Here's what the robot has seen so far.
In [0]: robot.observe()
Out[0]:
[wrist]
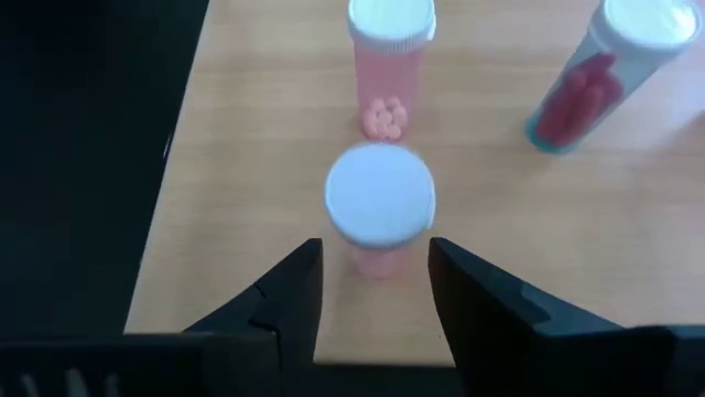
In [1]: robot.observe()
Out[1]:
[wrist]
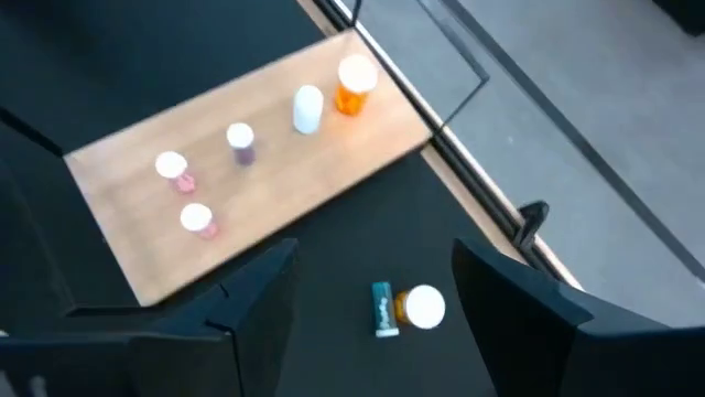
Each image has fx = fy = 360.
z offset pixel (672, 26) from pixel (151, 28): 1457 mm
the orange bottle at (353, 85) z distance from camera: 409 mm
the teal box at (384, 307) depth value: 434 mm
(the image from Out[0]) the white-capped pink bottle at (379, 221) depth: 82 mm
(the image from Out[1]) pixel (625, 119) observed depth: 1727 mm
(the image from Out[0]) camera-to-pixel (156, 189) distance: 162 mm
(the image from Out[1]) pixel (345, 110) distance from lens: 462 mm
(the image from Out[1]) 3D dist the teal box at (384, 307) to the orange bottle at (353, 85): 265 mm
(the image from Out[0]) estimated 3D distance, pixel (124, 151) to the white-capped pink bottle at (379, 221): 152 mm
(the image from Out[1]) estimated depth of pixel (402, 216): 487 mm
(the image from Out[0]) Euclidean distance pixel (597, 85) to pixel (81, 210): 213 mm
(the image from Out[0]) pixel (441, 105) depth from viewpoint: 165 mm
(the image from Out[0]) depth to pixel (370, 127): 152 mm
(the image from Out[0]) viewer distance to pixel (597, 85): 114 mm
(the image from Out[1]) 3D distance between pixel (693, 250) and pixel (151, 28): 2126 mm
